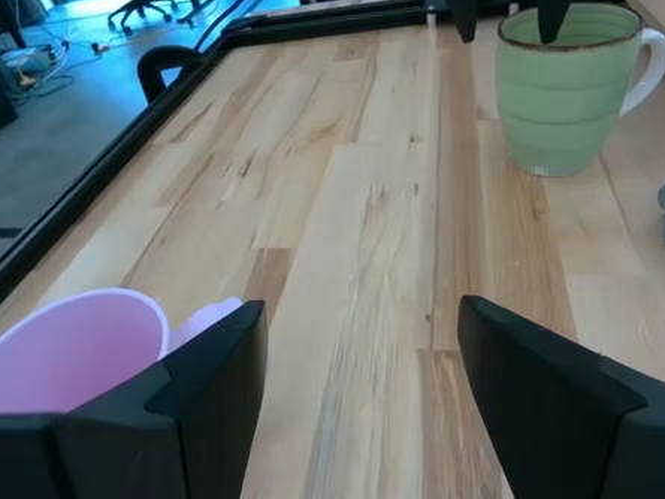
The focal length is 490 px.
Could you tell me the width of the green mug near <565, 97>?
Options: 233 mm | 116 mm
116 mm
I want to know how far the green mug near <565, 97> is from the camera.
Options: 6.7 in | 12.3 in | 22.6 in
12.3 in
